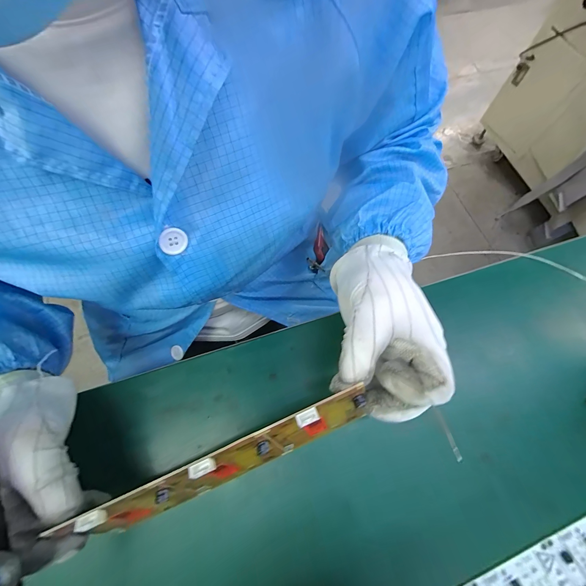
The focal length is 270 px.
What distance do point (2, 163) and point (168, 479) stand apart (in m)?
0.214

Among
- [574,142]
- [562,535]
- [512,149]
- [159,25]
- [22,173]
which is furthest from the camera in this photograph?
[512,149]

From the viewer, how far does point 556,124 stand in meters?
1.038

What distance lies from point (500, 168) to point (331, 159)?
1598mm

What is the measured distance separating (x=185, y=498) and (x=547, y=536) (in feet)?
0.947

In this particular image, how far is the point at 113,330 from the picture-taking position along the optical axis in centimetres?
37.7

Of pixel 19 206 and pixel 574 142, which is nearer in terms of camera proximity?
pixel 19 206

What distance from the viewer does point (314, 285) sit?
431mm

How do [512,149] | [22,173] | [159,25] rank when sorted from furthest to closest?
1. [512,149]
2. [22,173]
3. [159,25]

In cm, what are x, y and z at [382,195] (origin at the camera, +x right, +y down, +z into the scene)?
(8.1, -8.8, 24.8)

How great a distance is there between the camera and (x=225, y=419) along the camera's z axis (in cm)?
24.7

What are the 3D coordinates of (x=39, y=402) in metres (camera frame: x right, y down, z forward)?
(-0.188, 0.081, 0.203)

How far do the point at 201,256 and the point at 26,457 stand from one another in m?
0.174

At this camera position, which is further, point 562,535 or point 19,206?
point 562,535

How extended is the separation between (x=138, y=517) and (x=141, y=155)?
25.4 cm

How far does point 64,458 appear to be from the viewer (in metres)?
0.190

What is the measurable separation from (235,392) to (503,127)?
5.427 ft

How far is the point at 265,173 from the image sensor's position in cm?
19.3

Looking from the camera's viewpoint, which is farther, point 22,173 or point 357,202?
point 357,202

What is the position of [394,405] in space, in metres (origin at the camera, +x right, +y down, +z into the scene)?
(0.068, 0.075, 0.183)

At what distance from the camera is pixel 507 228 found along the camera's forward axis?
3.894ft

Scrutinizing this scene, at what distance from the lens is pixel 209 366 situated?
27.0 cm

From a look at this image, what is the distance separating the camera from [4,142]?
0.479 feet
